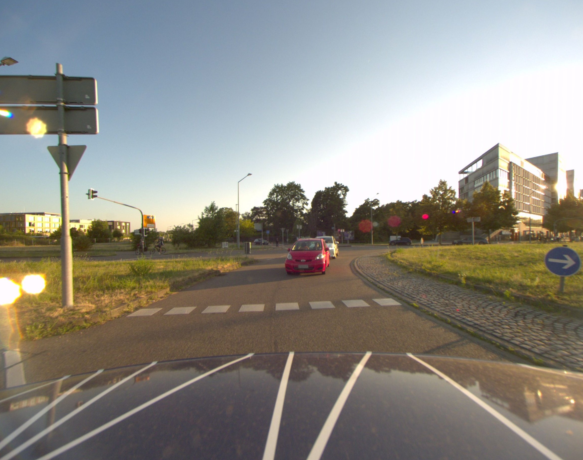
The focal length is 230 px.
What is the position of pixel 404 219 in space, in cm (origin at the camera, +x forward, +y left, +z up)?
(4652, -2294, 220)

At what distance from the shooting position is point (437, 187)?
1949 inches

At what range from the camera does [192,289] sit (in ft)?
24.8

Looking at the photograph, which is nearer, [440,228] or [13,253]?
[13,253]

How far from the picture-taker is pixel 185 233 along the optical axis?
37.0m

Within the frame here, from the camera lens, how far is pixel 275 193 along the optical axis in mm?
77352

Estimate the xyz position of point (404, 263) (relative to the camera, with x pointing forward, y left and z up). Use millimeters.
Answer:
(11133, -5548, -1640)

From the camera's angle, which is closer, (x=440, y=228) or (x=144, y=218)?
(x=144, y=218)

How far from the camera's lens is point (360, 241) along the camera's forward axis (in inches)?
2141

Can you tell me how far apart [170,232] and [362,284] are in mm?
68484

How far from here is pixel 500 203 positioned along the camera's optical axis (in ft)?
143

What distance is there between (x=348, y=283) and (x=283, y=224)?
237ft

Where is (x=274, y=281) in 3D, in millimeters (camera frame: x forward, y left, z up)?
(8490, 628, -1931)

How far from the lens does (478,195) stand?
46941 millimetres

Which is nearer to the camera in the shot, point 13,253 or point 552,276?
point 552,276

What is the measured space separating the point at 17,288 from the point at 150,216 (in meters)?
22.5

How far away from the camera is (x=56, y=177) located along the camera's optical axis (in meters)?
4.58

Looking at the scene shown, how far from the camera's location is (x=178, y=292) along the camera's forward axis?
23.0ft

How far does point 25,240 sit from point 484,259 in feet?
334

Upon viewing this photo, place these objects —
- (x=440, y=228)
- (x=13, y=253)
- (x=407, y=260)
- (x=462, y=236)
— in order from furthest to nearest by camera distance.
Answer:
(x=462, y=236)
(x=440, y=228)
(x=13, y=253)
(x=407, y=260)

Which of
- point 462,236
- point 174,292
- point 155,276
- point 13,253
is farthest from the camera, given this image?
point 462,236

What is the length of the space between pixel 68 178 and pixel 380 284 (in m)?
8.33

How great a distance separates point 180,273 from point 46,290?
3810 millimetres
